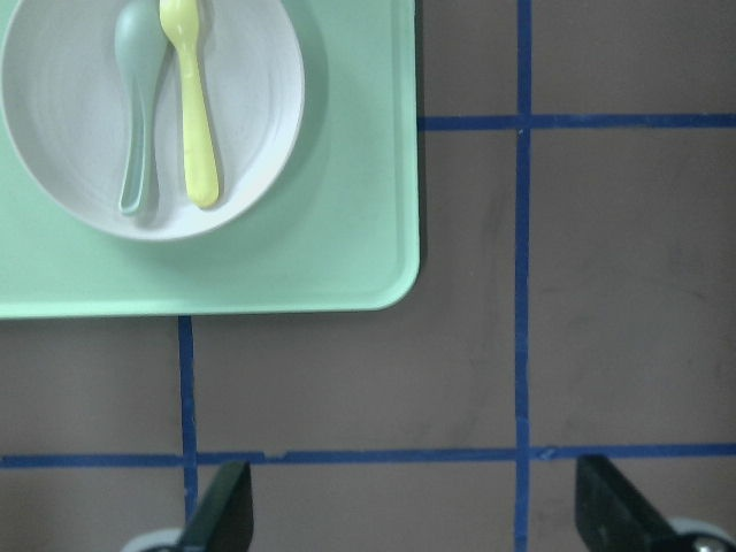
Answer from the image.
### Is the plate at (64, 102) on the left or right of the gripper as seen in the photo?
Left

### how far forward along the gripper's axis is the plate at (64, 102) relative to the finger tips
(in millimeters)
221 mm

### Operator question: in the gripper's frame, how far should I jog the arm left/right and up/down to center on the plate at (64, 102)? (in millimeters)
224 mm left, 156 mm up

